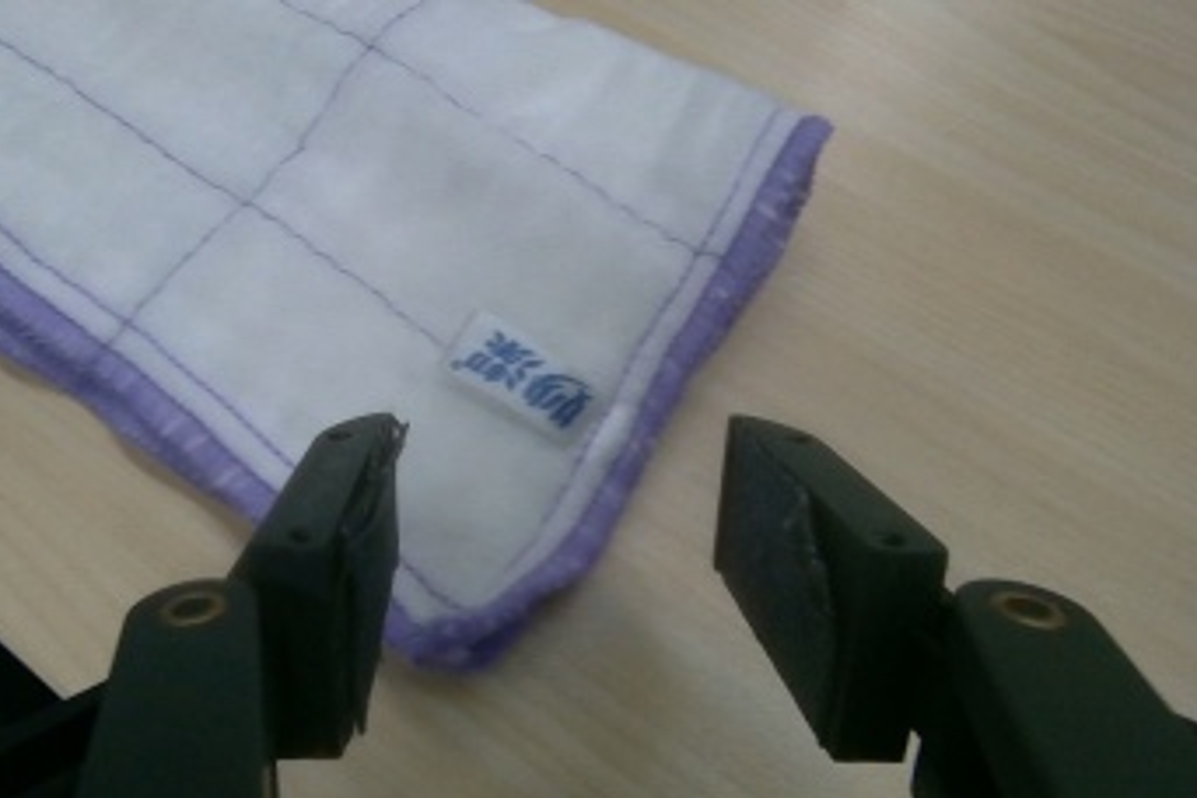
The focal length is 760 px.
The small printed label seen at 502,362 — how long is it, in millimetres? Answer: 29 millimeters
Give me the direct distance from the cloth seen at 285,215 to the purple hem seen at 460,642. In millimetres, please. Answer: 94 millimeters
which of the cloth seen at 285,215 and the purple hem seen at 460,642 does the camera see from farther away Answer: the cloth
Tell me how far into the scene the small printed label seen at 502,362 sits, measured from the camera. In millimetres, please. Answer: 147 millimeters
